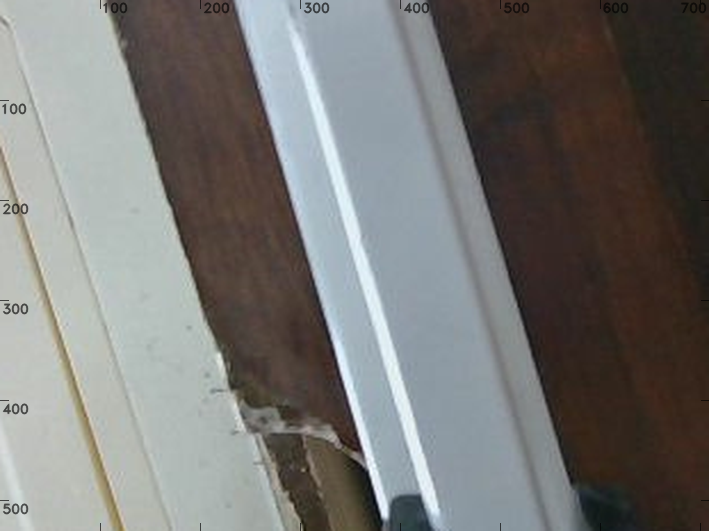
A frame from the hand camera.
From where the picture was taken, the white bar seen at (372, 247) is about 5.6 in away.
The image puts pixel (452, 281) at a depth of 5.5 in.
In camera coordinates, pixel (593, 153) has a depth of 8.2 in.
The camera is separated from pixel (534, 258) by 8.5 in.
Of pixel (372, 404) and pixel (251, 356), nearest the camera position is pixel (372, 404).
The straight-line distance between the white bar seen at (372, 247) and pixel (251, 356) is 2.5 in.
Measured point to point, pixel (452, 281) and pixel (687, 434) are 5.7 in apart.
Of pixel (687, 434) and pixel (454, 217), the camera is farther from pixel (687, 434).
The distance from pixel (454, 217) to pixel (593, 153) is 3.0 in.
